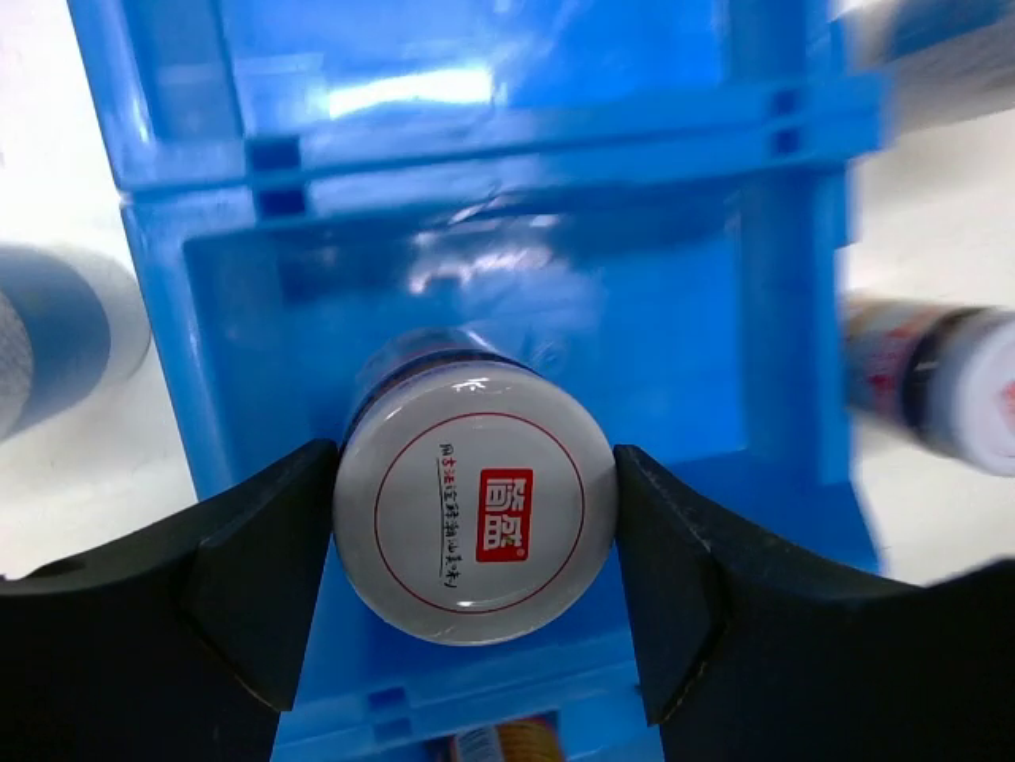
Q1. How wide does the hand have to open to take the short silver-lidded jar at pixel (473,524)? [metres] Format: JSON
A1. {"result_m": 0.059}

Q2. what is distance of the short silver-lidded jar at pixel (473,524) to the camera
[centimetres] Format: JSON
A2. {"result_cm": 12.7}

